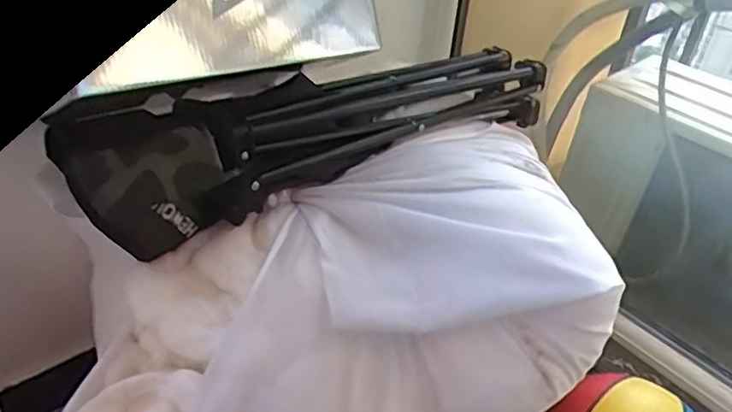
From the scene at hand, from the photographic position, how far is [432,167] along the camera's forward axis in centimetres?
61.9

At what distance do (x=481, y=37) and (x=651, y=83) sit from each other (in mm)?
295

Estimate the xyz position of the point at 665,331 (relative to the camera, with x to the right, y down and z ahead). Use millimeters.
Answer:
(432, 180, 878)

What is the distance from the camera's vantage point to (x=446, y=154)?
0.623 meters

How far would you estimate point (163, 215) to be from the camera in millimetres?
507

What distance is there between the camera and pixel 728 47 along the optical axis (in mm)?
1091

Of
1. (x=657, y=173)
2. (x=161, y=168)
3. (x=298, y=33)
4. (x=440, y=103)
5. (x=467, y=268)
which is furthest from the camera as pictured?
(x=298, y=33)

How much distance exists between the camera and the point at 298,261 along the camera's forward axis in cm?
52.1

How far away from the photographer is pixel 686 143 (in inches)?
34.86

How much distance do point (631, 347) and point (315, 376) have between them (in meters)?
0.573

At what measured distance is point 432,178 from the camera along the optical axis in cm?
61.1

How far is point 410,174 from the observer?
62.4 centimetres

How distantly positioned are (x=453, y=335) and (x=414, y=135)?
0.724 feet

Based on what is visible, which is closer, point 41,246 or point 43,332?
point 41,246

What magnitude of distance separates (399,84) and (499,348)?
0.984 ft

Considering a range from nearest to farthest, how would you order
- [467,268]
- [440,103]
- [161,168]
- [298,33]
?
[161,168]
[467,268]
[440,103]
[298,33]

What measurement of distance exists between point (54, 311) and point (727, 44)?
116.6 centimetres

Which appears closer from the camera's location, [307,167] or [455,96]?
[307,167]

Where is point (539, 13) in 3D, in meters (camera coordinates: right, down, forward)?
(0.324, -0.361, 1.140)

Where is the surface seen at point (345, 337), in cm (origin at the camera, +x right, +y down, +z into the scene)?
(-1.7, 10.9, 50.7)

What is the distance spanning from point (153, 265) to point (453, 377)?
0.286 meters

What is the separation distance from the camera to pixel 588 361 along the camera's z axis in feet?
1.987

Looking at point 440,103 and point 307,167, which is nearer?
point 307,167
